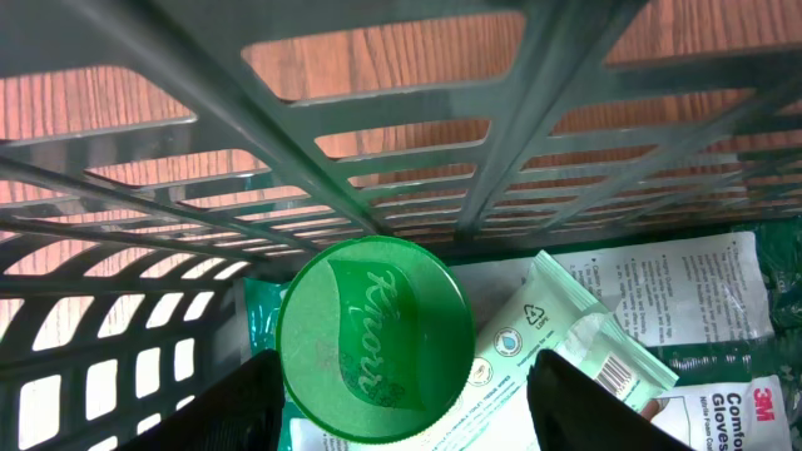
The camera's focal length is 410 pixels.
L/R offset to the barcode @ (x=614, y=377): right 4 inches
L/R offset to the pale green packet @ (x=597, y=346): right 4 inches
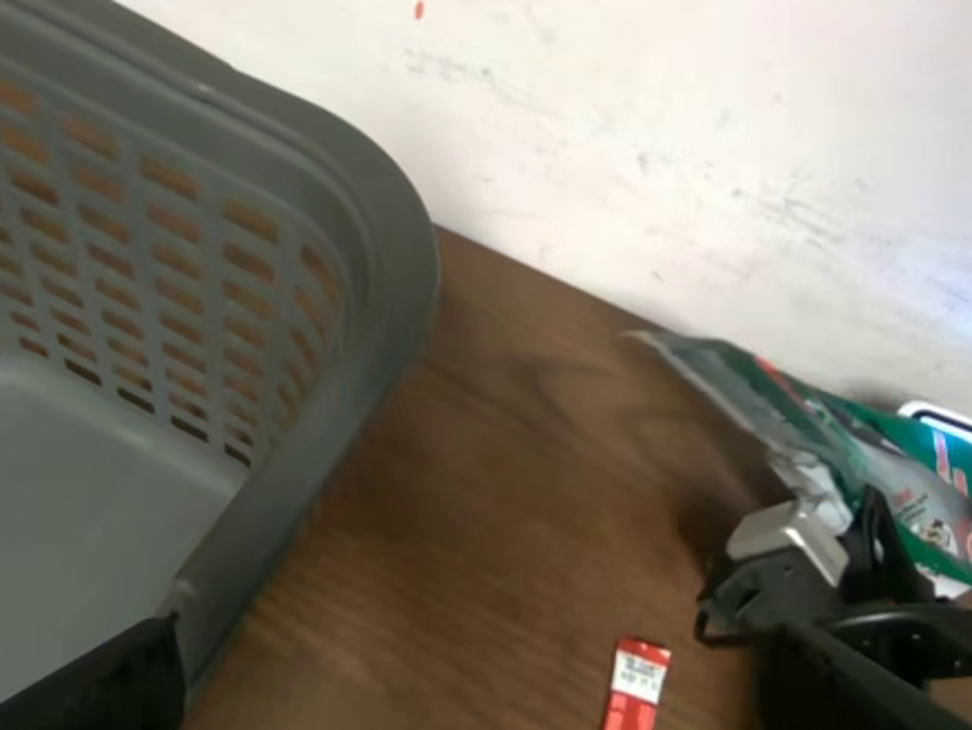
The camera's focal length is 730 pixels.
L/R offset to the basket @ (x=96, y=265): left 7 inches
